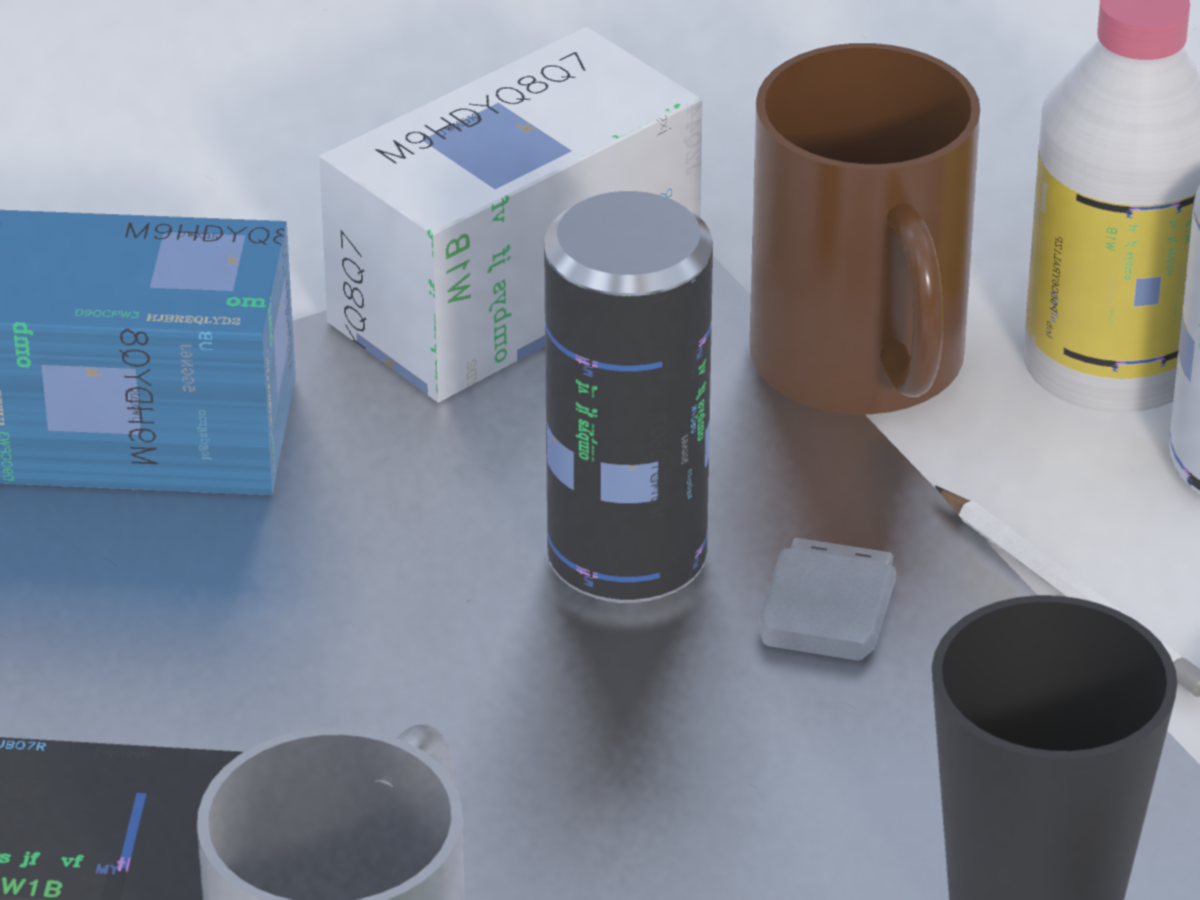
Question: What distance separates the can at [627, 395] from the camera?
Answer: Roughly 1.38 meters from the viewpoint.

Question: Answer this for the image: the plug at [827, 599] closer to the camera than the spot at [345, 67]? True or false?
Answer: True.

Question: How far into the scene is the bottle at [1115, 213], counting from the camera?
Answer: Around 1.47 meters.

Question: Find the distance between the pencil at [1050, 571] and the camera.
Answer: It's roughly 1.44 meters from the lens.

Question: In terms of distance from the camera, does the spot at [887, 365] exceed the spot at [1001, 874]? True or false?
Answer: True.

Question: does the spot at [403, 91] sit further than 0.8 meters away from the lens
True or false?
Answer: True.

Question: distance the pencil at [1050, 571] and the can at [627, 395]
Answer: I'd say 0.16 meters.

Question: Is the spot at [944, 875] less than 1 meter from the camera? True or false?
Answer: False.

